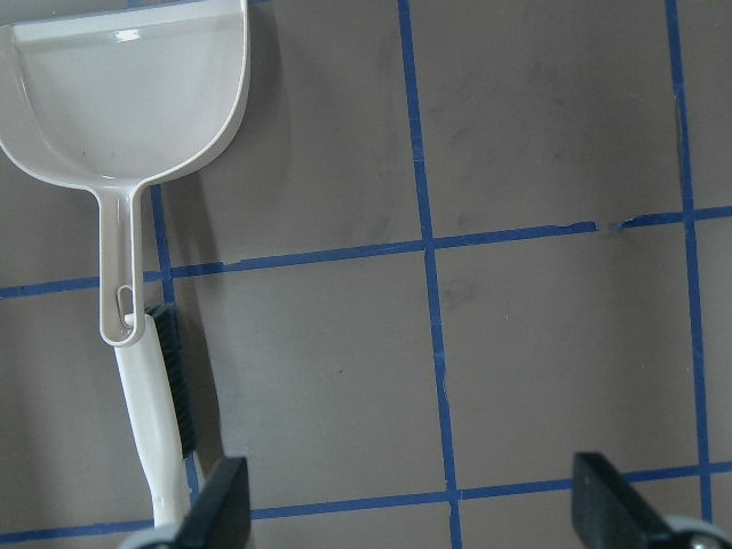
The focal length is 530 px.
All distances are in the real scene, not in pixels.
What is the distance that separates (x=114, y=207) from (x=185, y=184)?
7.9 centimetres

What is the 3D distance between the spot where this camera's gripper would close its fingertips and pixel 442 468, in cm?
36.6

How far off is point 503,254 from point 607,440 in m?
0.201

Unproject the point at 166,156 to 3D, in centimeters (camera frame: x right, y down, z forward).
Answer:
(-18.9, -10.5, 48.3)

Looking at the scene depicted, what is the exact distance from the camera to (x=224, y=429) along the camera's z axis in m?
0.501

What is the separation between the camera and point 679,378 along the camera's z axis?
0.488 meters

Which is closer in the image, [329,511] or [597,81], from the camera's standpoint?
[597,81]

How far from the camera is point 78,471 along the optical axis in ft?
1.666

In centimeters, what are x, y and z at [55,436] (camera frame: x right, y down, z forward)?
(-30.5, 15.9, 50.6)

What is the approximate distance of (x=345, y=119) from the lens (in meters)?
0.477

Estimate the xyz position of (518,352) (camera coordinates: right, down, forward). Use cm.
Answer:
(13.5, 7.6, 48.9)

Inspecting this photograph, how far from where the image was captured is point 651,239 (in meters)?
0.479

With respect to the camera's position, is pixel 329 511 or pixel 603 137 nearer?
pixel 603 137

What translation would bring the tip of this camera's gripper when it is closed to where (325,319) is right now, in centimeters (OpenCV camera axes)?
(-5.5, -1.5, 33.2)

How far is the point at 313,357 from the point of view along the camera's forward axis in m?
0.494

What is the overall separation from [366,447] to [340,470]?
3.4 cm

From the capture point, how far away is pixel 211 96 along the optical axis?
0.476 m

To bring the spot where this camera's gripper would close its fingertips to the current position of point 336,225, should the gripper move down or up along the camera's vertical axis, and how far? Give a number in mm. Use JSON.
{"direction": "up", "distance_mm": 101}

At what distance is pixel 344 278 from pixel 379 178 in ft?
0.316

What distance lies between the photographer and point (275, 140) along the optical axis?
0.480m

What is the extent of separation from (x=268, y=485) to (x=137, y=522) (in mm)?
133

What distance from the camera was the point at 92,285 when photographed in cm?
49.5

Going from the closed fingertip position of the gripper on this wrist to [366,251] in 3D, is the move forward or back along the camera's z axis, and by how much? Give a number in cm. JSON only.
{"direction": "forward", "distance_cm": 32.6}

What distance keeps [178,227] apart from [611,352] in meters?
0.416
